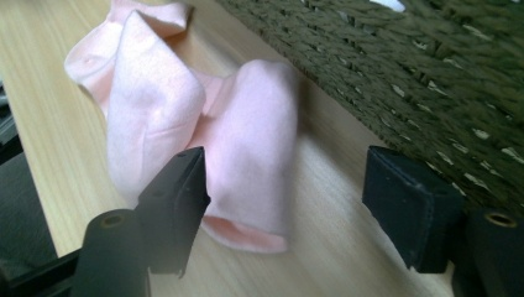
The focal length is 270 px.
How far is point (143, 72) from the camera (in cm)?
13.0
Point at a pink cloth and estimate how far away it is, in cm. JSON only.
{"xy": [176, 108], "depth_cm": 12.5}
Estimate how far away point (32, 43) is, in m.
0.228
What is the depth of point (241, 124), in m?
0.142
